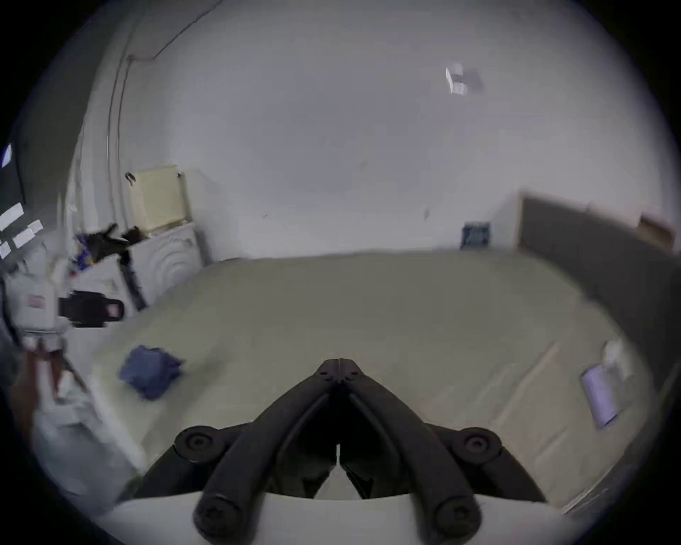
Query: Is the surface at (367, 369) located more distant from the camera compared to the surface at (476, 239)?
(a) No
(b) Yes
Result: a
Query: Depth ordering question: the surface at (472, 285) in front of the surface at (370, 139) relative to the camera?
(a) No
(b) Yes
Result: b
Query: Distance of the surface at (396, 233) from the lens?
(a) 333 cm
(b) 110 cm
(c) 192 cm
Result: b
